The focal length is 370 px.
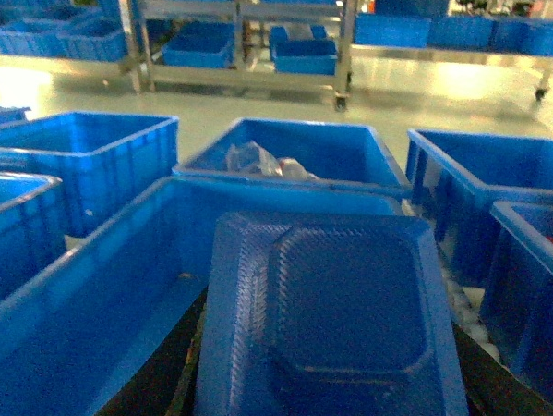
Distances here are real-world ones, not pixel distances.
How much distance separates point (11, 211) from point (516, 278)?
0.592m

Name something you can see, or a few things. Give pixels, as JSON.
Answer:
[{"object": "large empty blue bin", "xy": [106, 287]}]

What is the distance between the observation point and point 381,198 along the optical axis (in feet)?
1.626

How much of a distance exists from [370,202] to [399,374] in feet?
1.503

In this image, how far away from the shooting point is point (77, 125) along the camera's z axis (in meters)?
1.011

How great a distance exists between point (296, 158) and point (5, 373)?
2.566 feet

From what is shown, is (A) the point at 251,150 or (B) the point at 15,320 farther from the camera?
(A) the point at 251,150

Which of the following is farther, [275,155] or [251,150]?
[275,155]

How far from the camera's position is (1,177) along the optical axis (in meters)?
0.518

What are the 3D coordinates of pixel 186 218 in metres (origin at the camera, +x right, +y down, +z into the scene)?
(-0.129, 0.015, 0.541)

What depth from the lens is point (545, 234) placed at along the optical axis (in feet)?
1.585

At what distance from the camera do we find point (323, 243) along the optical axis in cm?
6.6

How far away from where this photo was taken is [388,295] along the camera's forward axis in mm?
64

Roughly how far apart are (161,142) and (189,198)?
416mm

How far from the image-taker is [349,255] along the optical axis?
66mm

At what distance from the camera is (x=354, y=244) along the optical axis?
66 mm

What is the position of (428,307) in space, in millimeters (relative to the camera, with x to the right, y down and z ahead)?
(26, 17, 64)

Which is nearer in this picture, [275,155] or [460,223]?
[460,223]
